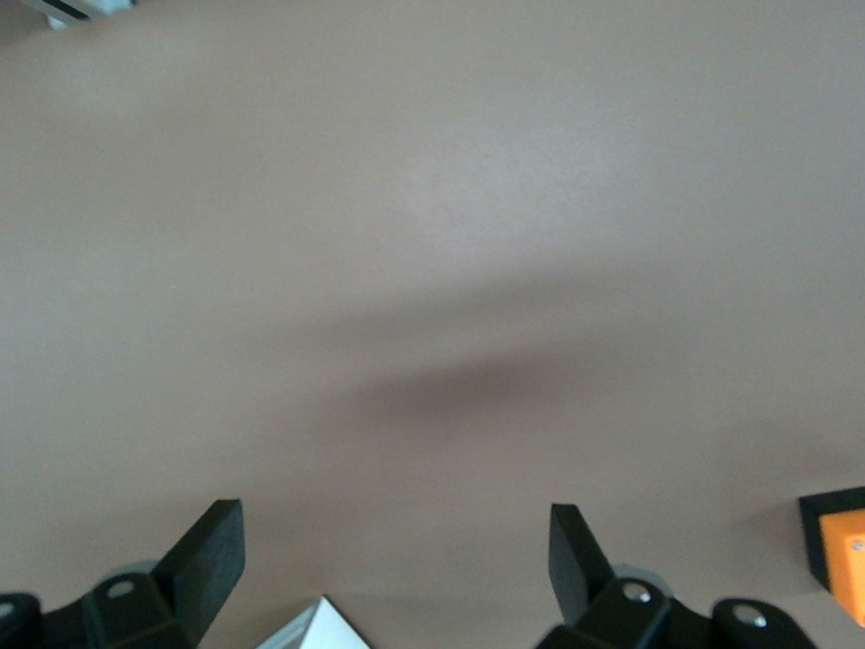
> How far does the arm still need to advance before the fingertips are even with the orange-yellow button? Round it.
Roughly 22 centimetres.
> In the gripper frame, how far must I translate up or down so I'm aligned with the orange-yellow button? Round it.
Down by 12 centimetres.
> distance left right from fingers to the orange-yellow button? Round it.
Right by 33 centimetres.
